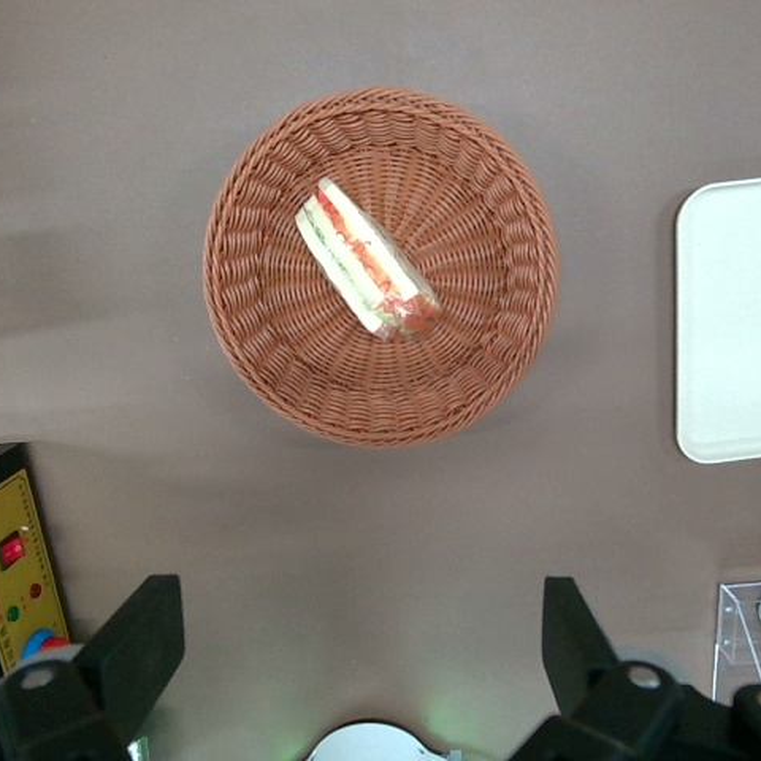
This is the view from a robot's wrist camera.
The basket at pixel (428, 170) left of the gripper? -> no
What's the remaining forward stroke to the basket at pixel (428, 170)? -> It's 0.397 metres.
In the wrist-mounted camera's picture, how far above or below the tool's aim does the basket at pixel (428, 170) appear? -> Looks like 0.176 metres up.
